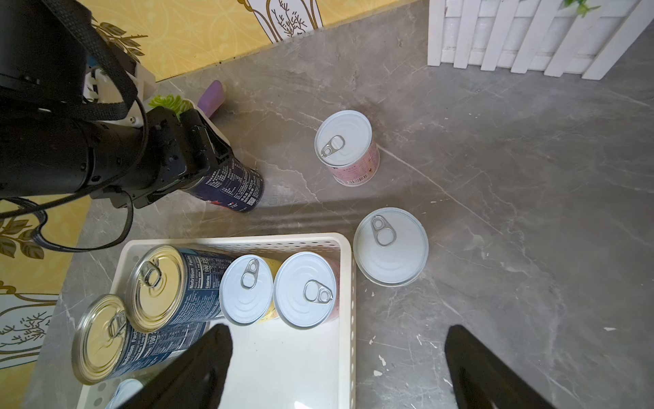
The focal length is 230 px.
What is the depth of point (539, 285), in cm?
24.0
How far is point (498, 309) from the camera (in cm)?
24.4
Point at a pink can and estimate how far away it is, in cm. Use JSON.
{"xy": [345, 147], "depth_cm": 28.8}
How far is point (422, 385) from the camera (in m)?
0.246
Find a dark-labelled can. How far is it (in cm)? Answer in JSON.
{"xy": [234, 185], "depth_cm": 31.5}
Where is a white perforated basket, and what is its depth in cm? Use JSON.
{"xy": [348, 318], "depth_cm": 20.9}
